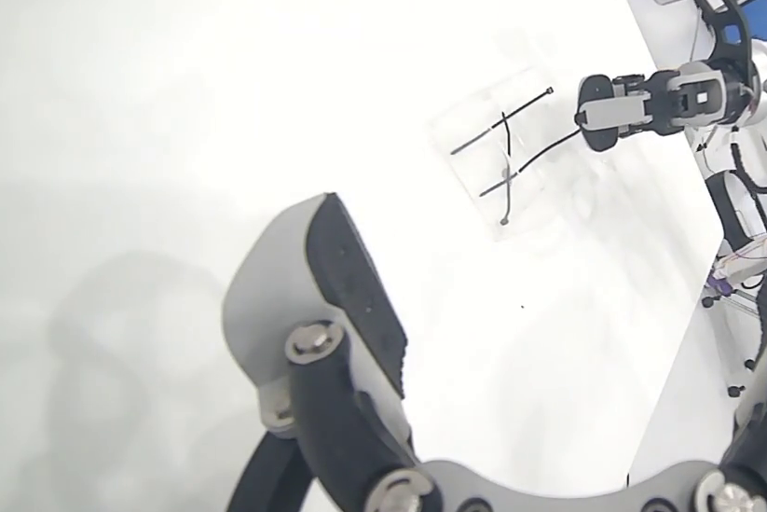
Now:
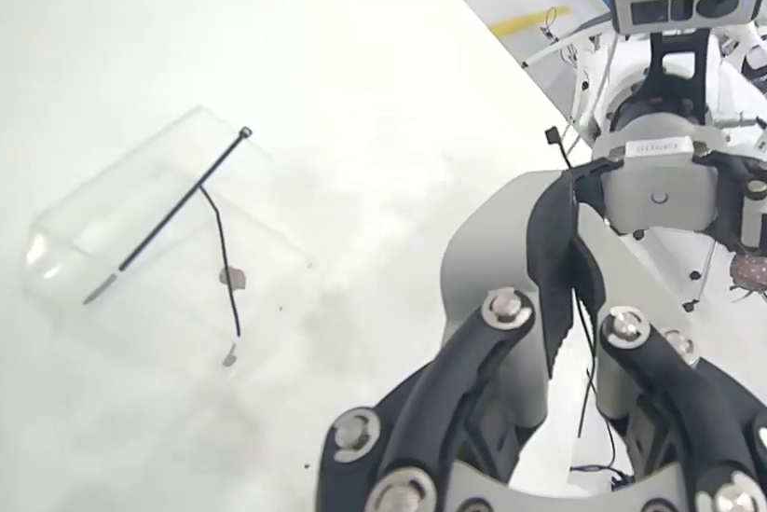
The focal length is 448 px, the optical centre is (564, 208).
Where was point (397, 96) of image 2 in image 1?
hidden
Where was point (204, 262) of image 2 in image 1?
[496, 163]
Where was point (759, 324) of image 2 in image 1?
out of view
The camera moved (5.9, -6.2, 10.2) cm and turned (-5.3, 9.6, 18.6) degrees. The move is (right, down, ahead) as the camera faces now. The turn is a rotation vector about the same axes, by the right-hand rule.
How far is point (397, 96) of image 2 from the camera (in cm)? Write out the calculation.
Match in image 1: hidden, so can't triangulate
Depth ≈ 41.5 cm
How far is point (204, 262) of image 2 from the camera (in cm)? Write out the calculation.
Match in image 1: (496, 163)
Lens distortion: too large to triangulate
Depth ≈ 20.9 cm
